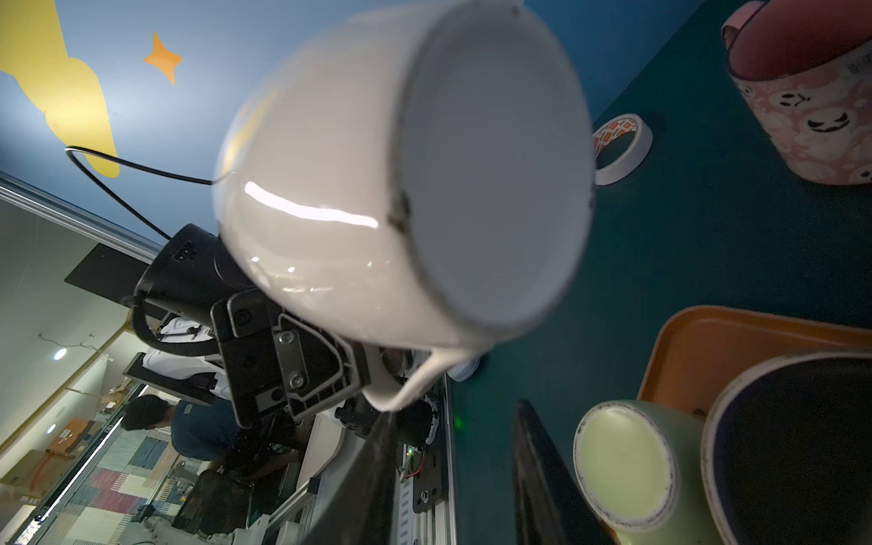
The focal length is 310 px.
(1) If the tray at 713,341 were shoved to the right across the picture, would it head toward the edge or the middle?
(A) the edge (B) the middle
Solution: (A)
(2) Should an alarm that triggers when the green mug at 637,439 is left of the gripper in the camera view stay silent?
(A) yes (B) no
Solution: (A)
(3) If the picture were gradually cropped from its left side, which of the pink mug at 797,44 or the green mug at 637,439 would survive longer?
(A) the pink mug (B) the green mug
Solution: (A)
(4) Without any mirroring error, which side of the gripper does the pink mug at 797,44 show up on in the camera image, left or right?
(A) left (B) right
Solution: (B)
